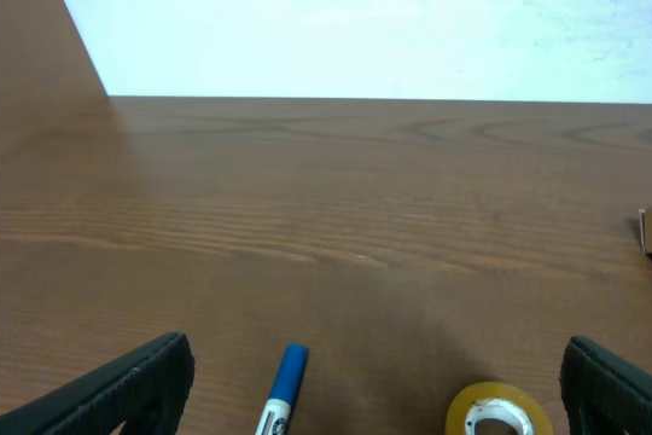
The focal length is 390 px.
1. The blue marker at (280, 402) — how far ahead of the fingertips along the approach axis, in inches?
3 inches
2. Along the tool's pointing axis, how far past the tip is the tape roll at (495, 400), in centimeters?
8 centimeters
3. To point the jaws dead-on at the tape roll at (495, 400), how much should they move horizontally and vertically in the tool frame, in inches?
right 3 inches and down 5 inches
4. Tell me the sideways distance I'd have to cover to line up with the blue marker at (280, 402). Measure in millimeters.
left 52 millimeters
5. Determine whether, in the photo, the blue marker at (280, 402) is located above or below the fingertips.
below
